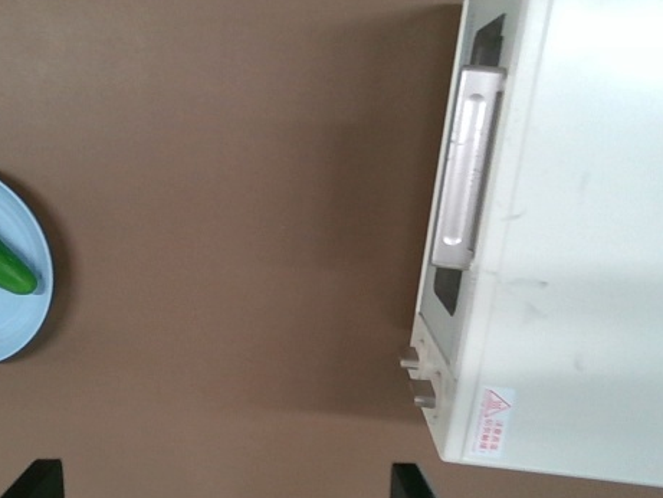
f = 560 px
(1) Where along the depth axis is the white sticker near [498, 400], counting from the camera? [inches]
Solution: 15.2
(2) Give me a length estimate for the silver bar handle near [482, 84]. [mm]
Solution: 131
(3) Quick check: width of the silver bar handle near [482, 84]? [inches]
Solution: 1.0
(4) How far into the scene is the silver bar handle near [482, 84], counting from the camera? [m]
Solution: 0.353
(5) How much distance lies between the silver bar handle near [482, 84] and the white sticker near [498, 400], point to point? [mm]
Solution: 214
